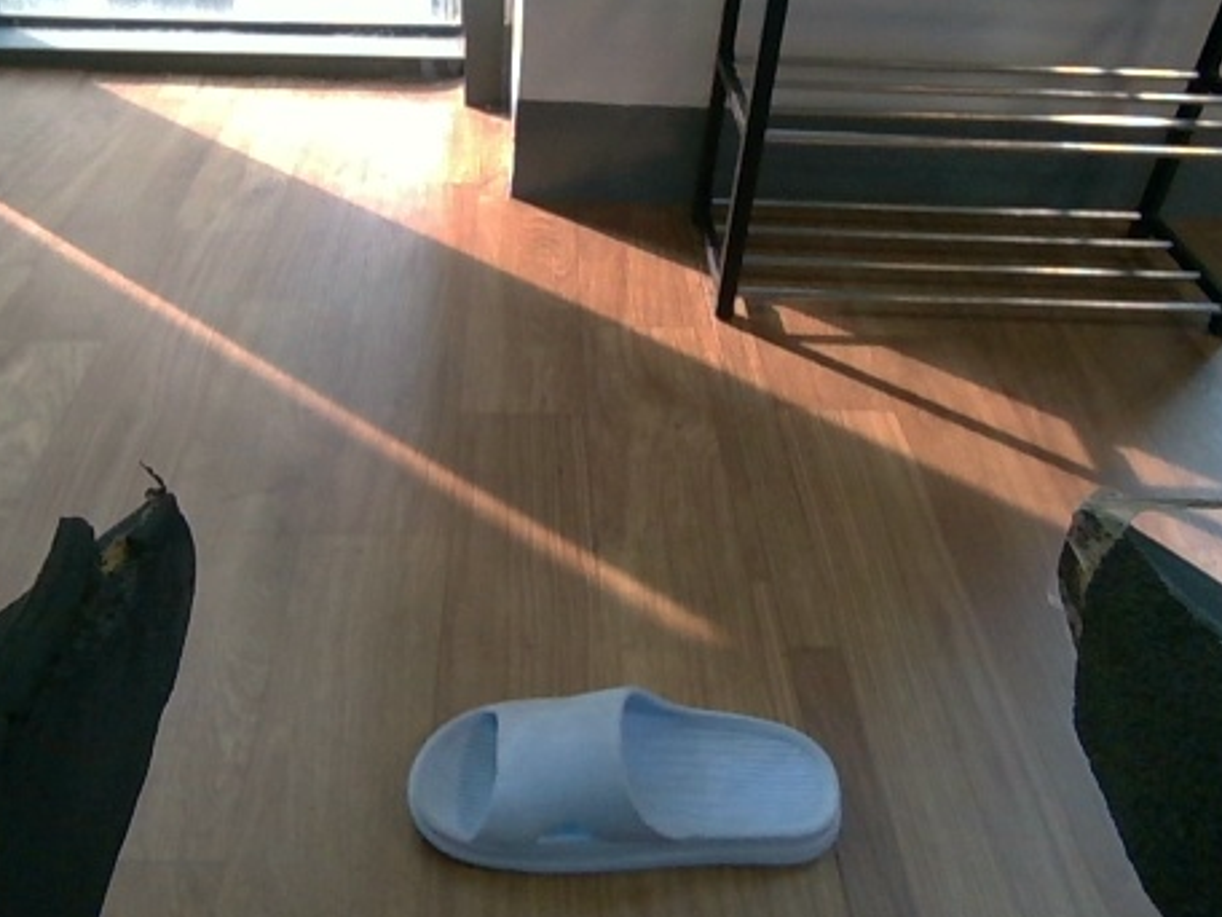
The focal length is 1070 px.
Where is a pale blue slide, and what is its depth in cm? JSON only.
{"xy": [604, 781], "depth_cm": 57.4}
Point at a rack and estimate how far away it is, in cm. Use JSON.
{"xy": [1014, 253], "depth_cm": 114.3}
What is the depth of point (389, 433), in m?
0.861
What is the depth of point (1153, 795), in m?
0.085
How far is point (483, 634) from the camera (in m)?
0.702
